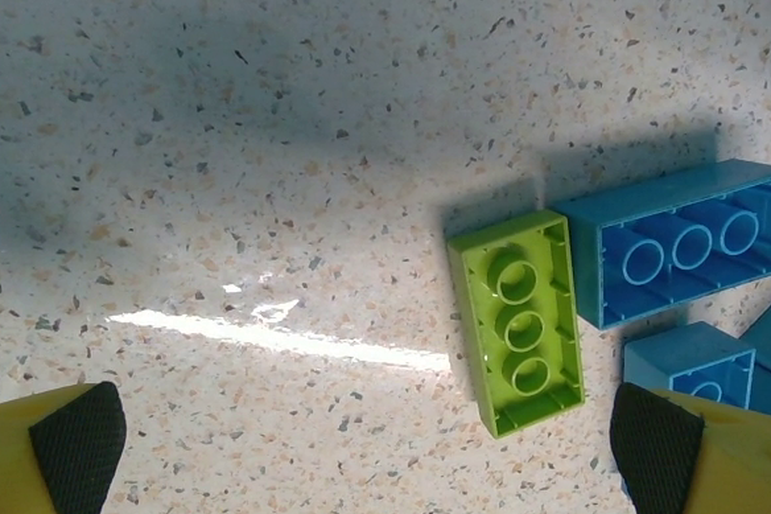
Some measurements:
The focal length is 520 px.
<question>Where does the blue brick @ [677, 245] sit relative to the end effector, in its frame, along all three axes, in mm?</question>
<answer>89 millimeters to the right, then 1 millimeter up, then 62 millimeters forward</answer>
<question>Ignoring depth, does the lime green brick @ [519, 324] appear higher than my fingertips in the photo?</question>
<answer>yes</answer>
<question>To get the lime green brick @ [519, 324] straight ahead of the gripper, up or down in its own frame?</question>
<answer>down</answer>
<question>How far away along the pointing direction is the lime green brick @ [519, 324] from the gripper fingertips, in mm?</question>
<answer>~55 millimeters</answer>
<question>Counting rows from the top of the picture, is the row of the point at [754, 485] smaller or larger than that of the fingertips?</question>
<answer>larger</answer>
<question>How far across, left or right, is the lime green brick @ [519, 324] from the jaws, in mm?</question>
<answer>45 millimeters to the right</answer>
